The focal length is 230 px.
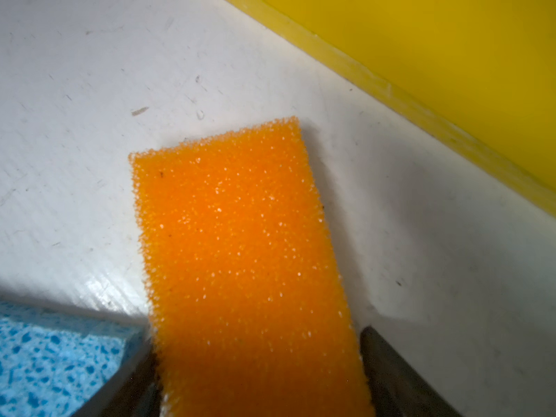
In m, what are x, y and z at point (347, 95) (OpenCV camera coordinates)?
(0.034, -0.053, 0.119)

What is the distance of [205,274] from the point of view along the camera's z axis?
0.271 ft

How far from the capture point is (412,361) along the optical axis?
103 mm

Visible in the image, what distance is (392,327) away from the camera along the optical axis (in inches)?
4.13

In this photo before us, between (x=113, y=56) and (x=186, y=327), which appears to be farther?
(x=113, y=56)

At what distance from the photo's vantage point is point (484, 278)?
111 millimetres

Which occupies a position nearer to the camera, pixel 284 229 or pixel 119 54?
pixel 284 229

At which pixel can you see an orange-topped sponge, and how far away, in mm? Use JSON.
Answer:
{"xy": [240, 253], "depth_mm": 85}

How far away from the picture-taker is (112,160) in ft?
0.344

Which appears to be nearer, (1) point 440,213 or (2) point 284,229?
(2) point 284,229

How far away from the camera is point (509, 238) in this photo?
4.48 inches

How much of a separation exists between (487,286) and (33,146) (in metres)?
0.216

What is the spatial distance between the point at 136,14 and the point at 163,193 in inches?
3.89

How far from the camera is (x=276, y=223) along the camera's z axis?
8.8 cm

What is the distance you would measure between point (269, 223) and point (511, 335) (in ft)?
0.381

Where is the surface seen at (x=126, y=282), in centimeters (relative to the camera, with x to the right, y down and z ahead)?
(-6.6, 3.0, 9.9)

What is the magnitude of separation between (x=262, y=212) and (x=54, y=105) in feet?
0.373

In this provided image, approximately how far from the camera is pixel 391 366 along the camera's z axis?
7.5 cm
